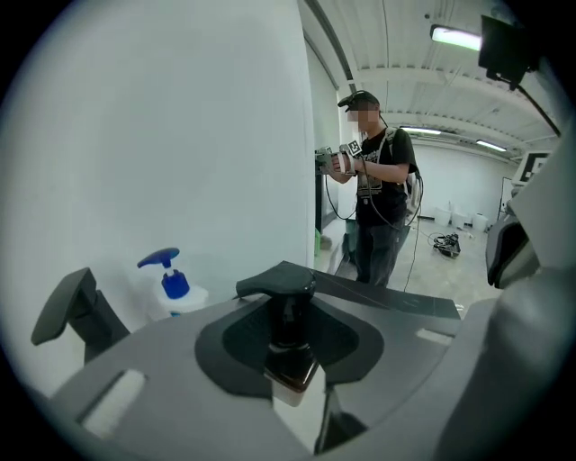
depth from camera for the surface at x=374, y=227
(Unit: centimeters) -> about 64.3 cm
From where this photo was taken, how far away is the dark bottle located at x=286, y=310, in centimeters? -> about 8.9 cm
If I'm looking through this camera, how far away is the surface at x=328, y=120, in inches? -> about 48.5 in
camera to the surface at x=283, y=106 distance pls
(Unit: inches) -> about 13.3 in
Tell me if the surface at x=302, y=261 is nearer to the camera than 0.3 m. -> no
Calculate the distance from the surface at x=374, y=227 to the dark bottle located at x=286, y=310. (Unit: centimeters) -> about 71.9 cm
